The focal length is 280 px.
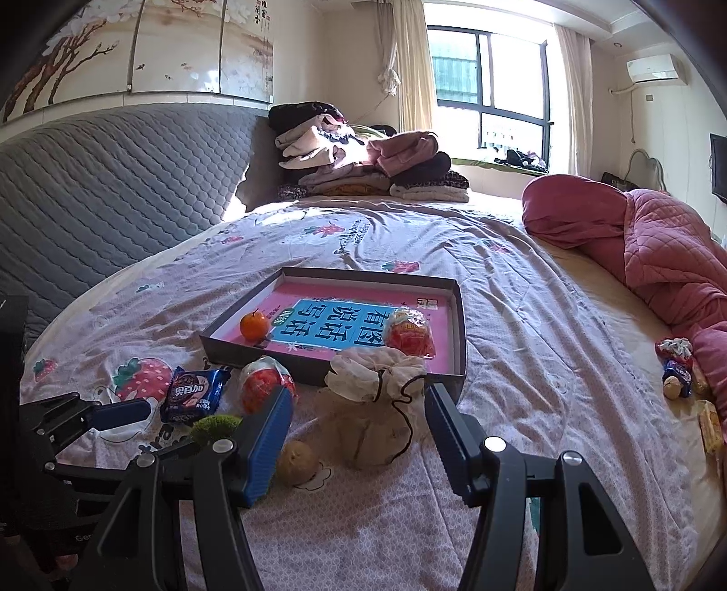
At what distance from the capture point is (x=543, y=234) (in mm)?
711

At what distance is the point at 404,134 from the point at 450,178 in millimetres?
311

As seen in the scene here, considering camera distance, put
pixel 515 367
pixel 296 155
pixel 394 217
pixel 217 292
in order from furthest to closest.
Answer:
1. pixel 296 155
2. pixel 394 217
3. pixel 217 292
4. pixel 515 367

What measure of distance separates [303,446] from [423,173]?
1283mm

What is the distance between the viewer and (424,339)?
0.903 ft

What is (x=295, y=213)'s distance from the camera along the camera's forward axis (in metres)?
0.902

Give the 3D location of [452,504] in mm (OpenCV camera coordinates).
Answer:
(67, 136, 163)

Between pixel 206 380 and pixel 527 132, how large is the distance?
393.1 cm

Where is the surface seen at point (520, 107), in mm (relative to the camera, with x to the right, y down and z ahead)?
(1973, -2615, 2277)

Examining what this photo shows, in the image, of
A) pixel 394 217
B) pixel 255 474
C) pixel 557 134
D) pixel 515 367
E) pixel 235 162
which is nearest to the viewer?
pixel 255 474

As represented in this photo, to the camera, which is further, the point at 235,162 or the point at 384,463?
the point at 235,162

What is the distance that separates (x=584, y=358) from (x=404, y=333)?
0.241m

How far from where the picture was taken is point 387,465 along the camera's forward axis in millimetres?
196

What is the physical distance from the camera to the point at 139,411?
160mm

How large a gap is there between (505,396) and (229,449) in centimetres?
26.1

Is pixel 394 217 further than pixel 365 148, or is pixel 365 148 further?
pixel 365 148

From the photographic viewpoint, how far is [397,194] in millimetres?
1236

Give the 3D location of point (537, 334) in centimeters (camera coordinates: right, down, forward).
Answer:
(24.5, 2.2, 33.2)

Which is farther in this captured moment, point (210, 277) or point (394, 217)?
point (394, 217)

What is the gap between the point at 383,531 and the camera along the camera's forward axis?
0.499ft

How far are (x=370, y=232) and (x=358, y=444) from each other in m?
0.607

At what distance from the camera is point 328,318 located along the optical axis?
0.381 m

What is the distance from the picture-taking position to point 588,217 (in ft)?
1.885
